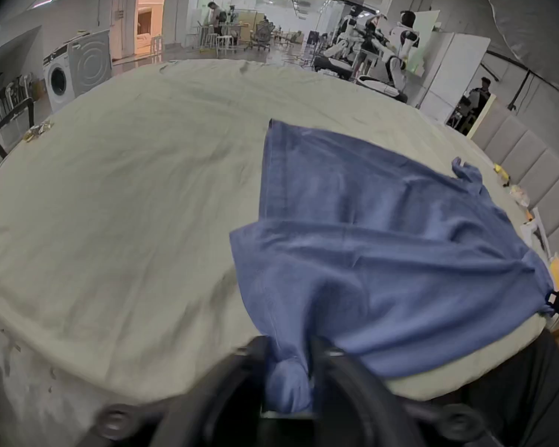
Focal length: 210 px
[request] The point at column 252, row 183 and the point at column 360, row 328: which of them is farther from the lens? Tell me briefly.
[reply] That's the point at column 252, row 183.
[request] Which has more distance from the camera: the point at column 189, row 78 or the point at column 163, row 185? Tell me briefly.
[reply] The point at column 189, row 78, it's more distant.
[request] Tell me the distance between the camera and the point at column 429, row 163. Tell me briefly.
[reply] About 38.5 cm.
[request] What's the distance from my viewpoint to the point at column 211, row 334? Tell me briefly.
[reply] Roughly 12.1 cm from the viewpoint.
[request] distance camera the point at column 278, row 193
Tell me briefly.
[reply] It's roughly 21.2 cm from the lens.
[request] Based on this photo, what's the distance between the point at column 360, row 328 and the point at column 211, row 334? Tell me briefly.
[reply] About 10.2 cm apart.
